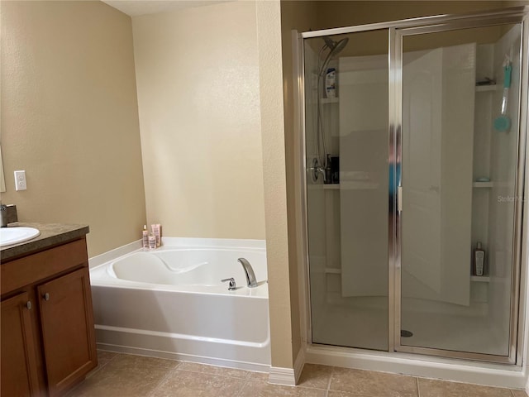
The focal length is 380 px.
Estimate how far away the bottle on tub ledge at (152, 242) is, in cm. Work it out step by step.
Endpoints: (152, 234), (152, 249)
Physical size ≈ 12.6 cm
Apparent size = 249 − 234 = 15 px
Distance = focal length × physical size ÷ apparent size = 380 × 12.6 ÷ 15 = 319.2 cm
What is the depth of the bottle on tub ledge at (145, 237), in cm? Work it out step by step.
Endpoints: (145, 224), (145, 248)
Physical size ≈ 20.2 cm
Apparent size = 248 − 224 = 24 px
Distance = focal length × physical size ÷ apparent size = 380 × 20.2 ÷ 24 = 319.8 cm
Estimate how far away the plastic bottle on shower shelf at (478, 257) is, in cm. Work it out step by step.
Endpoints: (479, 242), (479, 276)
Physical size ≈ 21.6 cm
Apparent size = 276 − 242 = 34 px
Distance = focal length × physical size ÷ apparent size = 380 × 21.6 ÷ 34 = 241.4 cm
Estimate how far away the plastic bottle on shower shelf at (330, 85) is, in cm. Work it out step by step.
Endpoints: (330, 67), (330, 98)
Physical size ≈ 20.4 cm
Apparent size = 98 − 67 = 31 px
Distance = focal length × physical size ÷ apparent size = 380 × 20.4 ÷ 31 = 250.1 cm
